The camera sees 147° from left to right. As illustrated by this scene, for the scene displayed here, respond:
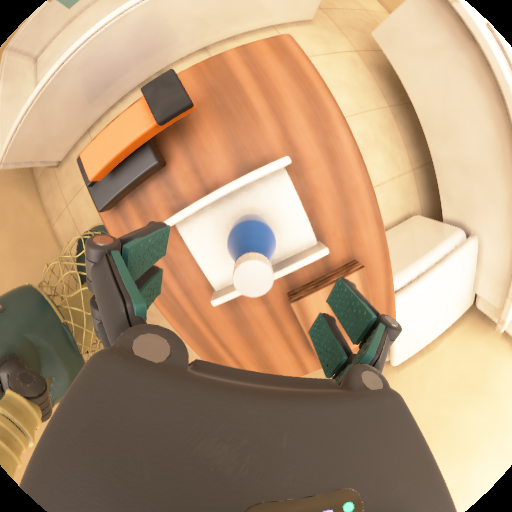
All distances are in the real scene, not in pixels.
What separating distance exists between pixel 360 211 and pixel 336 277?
0.102m

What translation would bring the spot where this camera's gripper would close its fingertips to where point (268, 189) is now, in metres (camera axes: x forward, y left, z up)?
(0.107, -0.021, 0.102)

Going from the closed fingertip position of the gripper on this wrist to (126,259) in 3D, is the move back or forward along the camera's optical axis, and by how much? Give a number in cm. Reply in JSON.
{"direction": "back", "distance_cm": 5.7}

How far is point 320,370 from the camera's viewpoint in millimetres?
1130

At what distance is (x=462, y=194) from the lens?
1.911 feet

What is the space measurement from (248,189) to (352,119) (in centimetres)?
109.7

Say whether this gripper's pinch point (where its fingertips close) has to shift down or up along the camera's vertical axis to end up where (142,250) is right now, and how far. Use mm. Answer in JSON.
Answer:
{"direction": "up", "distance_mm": 23}

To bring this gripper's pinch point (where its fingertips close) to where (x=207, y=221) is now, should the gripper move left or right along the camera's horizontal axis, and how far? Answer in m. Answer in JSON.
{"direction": "left", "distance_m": 0.056}

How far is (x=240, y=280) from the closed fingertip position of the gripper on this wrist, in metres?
0.007

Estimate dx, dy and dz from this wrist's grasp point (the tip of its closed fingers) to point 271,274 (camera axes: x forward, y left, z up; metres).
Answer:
(0.002, -0.016, 0.008)

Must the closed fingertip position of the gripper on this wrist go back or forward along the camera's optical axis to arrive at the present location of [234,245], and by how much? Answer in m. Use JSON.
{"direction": "forward", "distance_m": 0.048}

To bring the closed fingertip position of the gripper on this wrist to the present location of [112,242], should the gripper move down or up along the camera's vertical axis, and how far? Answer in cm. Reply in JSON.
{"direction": "up", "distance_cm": 2.6}

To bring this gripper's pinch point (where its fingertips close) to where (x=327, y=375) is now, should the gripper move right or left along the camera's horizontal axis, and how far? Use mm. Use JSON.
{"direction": "right", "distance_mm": 49}

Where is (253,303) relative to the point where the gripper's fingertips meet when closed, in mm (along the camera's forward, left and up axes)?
(173, -2, -53)

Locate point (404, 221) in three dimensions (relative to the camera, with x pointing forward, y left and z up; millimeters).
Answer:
(1043, -976, 227)

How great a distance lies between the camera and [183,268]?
0.908ft

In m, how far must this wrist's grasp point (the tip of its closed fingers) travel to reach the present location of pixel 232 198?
0.144

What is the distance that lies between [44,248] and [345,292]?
5.857 feet

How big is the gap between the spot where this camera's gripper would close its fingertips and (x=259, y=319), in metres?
0.202

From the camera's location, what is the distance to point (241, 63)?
0.587ft
